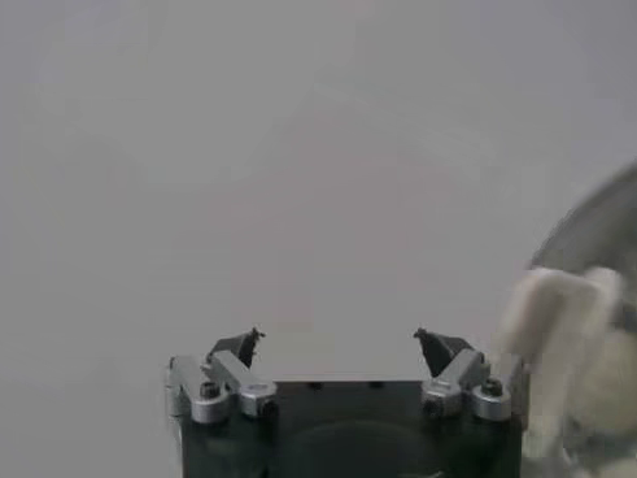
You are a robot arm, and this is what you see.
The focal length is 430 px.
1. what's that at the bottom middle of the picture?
a black robot gripper with silver joints
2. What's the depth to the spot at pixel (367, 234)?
Approx. 21.7 inches
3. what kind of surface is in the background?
it's a plain, smooth, light grey or whitish surface.
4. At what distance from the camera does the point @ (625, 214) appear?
Approx. 11.6 inches
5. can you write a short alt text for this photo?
a robot gripper over a plain pale surface, with a blurry grey round-edged object and some whitish items at the right.
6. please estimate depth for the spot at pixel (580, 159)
Approx. 21.4 inches
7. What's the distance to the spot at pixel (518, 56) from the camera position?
Approx. 21.4 inches
